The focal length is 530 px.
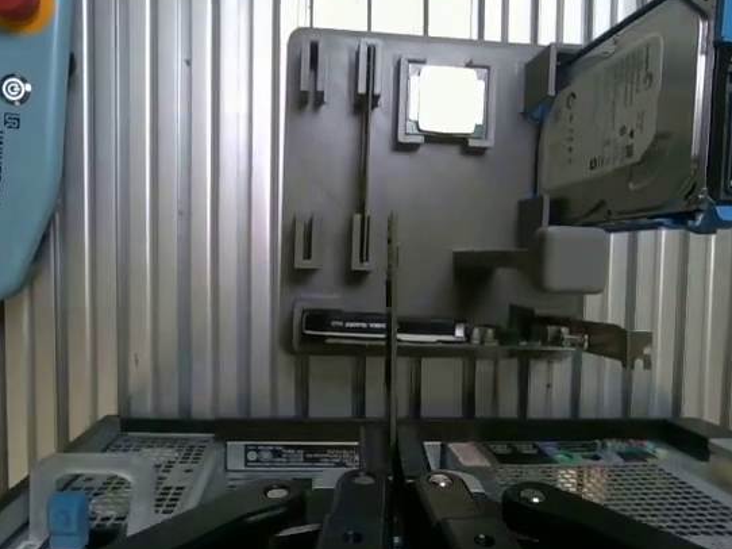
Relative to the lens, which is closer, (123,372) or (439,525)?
(439,525)

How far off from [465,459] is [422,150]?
0.202m

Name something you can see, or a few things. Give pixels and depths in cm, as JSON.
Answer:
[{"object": "ram", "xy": [365, 162], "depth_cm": 35.4}]

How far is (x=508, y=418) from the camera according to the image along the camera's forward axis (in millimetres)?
368

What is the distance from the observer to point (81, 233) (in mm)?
342

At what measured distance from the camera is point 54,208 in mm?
340

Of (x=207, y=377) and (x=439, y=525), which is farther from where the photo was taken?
(x=207, y=377)

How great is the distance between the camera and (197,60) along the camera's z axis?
1.157ft

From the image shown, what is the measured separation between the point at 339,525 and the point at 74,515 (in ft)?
0.499

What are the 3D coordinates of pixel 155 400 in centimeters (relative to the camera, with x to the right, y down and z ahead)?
(-14.1, 8.5, 34.8)

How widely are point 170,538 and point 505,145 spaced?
0.340m

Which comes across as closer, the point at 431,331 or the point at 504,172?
the point at 431,331

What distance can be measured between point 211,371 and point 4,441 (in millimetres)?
143

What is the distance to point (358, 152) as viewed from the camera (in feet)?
1.173

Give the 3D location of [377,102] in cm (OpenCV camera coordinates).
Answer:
(0.7, -11.2, 35.0)

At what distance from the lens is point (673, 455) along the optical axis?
1.145ft

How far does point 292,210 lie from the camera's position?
13.95 inches

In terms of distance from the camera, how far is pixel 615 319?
0.395 meters
